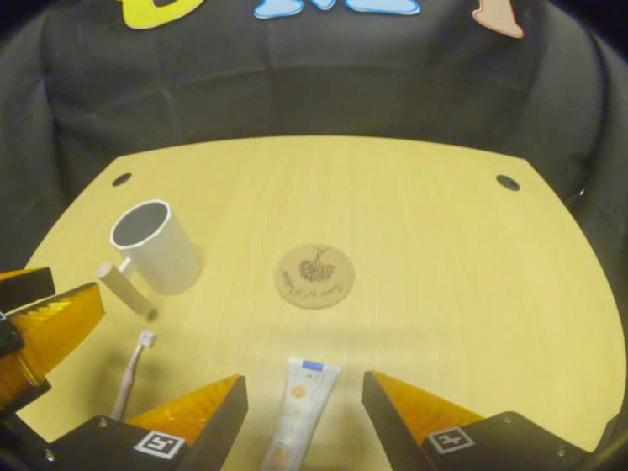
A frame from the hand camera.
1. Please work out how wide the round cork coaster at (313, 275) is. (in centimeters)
9.4 cm.
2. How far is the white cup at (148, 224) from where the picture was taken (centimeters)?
28.0 cm.
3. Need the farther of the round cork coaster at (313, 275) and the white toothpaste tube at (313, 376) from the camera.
The round cork coaster.
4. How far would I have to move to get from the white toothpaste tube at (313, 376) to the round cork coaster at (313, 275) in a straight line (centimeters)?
13.7 cm.
